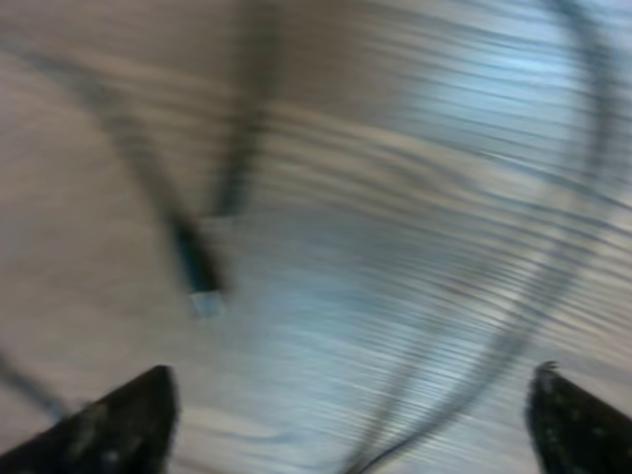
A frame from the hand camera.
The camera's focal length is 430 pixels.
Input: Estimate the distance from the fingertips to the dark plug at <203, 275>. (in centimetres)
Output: 11.7 cm
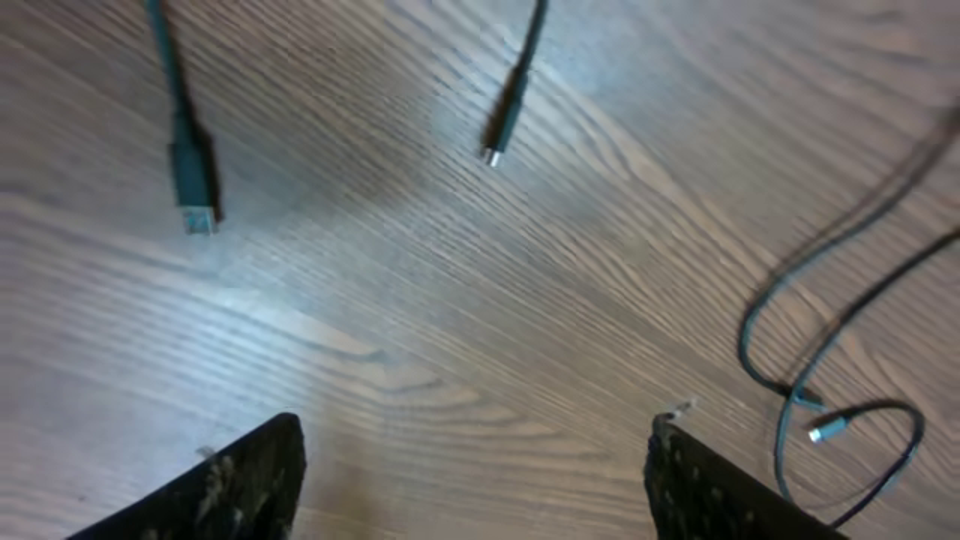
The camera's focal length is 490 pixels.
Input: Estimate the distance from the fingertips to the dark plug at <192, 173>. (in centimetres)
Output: 16.9 cm
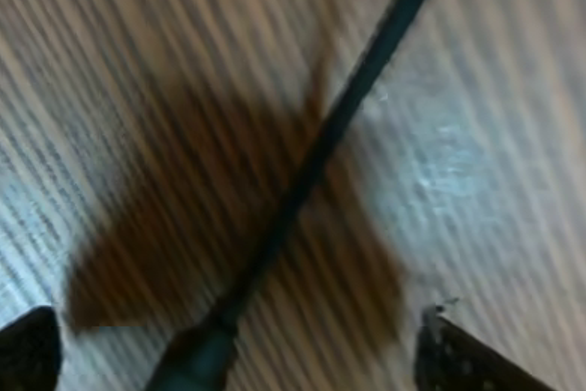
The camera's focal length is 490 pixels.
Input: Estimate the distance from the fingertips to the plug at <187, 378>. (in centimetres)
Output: 1.4 cm
